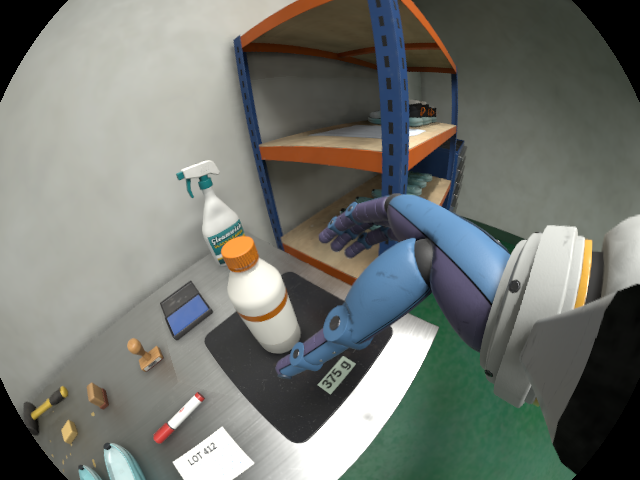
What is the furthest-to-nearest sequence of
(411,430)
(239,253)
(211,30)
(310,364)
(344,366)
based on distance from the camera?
(411,430) > (211,30) > (344,366) > (239,253) > (310,364)

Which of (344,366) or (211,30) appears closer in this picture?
(344,366)

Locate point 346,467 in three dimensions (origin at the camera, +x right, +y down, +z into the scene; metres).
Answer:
(0.034, 0.292, 0.153)

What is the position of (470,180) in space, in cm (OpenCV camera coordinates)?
(154.6, -61.1, 171.0)

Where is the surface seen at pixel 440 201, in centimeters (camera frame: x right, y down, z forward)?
(57.8, -18.5, 88.2)

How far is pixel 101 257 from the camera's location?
0.318m

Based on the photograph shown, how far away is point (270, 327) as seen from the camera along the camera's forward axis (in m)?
0.246

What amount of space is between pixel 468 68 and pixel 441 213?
2.255m

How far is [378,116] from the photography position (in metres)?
0.717

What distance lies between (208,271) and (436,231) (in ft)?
1.828

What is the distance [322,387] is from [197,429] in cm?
22.1

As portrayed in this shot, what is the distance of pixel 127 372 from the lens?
24.8 centimetres

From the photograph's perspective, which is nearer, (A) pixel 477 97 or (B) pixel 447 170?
(B) pixel 447 170

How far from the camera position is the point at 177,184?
1.464ft

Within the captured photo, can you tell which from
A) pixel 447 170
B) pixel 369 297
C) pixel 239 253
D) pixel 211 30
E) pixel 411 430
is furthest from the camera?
pixel 447 170

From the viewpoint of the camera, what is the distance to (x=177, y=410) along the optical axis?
0.693ft

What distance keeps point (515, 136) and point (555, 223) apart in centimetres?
99.0

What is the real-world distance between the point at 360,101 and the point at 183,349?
1.202 meters

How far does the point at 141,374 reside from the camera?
25.3cm

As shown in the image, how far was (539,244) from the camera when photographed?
0.119 ft

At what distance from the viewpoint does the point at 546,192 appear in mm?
1129

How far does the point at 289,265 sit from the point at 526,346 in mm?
484

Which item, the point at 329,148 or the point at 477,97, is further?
the point at 477,97
